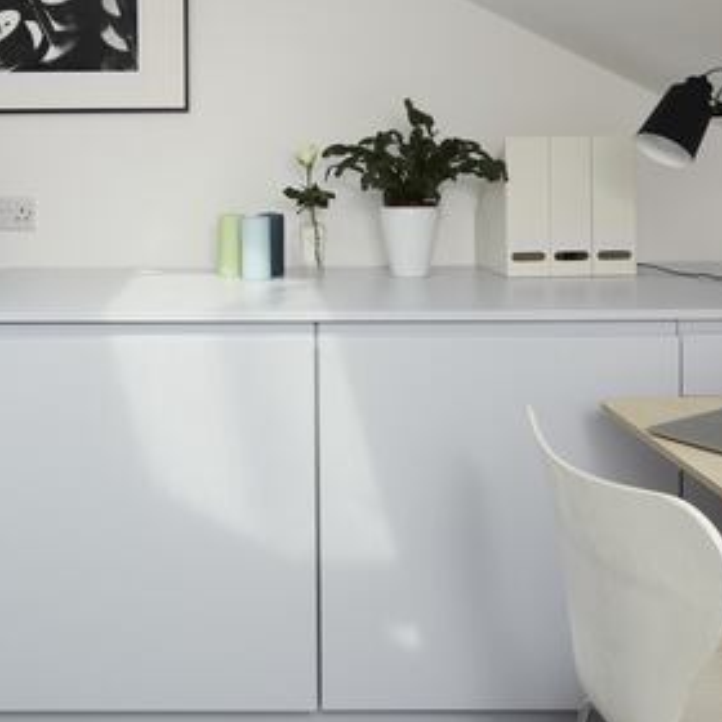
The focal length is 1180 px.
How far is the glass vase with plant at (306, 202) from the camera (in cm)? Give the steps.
Edge pixels: (292, 162), (325, 265)
True size ≈ 27.6 cm
Apparent size = √((325 − 292)² + (265 − 162)²) = 108 px
Distance from the camera = focal length × true size / apparent size = 1180 × 27.6 / 108 = 301.6 cm
